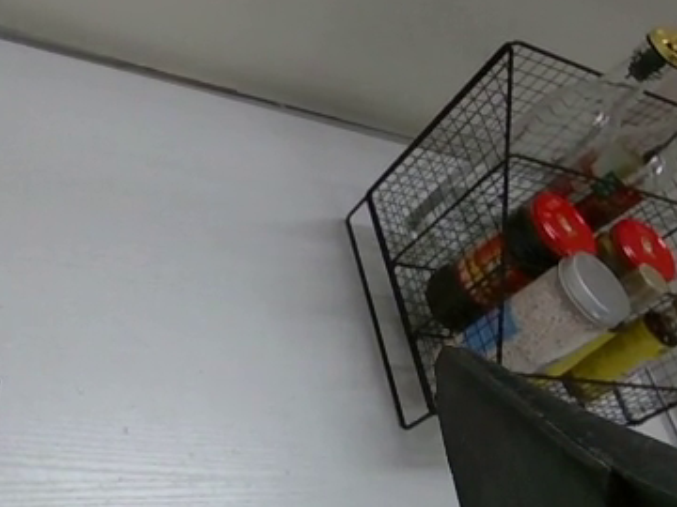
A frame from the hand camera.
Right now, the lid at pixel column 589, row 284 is 438 mm from the gripper tips.
